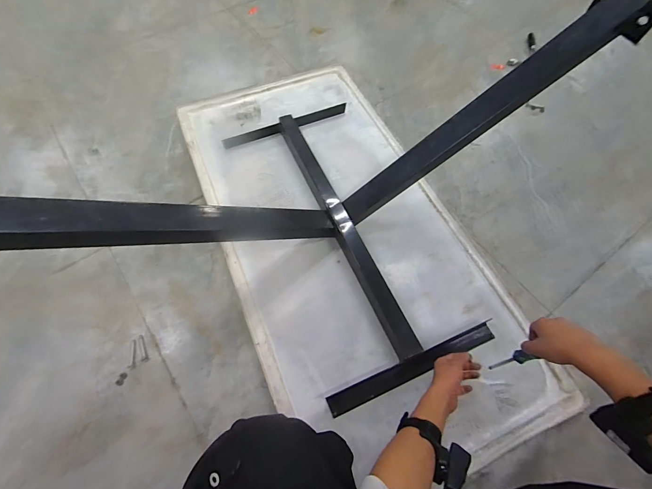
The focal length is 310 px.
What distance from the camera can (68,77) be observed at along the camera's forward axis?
1.088m

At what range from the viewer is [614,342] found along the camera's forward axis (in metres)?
0.759

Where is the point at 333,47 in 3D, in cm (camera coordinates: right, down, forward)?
(2.5, -76.2, 120.8)

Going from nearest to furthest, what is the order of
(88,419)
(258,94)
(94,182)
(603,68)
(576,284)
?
1. (88,419)
2. (576,284)
3. (94,182)
4. (258,94)
5. (603,68)

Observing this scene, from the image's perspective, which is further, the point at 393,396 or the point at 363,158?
the point at 363,158

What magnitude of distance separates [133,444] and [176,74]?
1129 mm

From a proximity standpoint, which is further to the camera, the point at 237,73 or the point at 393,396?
the point at 237,73

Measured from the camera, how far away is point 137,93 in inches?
41.72

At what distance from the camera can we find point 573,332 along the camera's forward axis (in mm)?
424

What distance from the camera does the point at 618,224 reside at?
0.907 metres

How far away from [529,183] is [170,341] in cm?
107.4

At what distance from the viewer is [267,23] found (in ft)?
4.146

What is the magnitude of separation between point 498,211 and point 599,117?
0.593 metres

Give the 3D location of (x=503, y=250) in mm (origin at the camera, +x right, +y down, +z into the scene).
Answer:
(474, 17, 840)

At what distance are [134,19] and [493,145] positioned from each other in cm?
145.2

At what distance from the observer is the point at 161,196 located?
874 millimetres

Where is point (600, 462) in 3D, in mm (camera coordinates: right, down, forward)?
(529, 422, 606)

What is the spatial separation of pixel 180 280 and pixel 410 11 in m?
1.397

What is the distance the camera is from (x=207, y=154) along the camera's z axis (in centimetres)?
92.4

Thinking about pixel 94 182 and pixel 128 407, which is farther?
pixel 94 182

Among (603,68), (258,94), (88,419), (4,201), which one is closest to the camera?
(4,201)

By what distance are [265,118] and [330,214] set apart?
0.442 m

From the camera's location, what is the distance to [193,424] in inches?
25.04
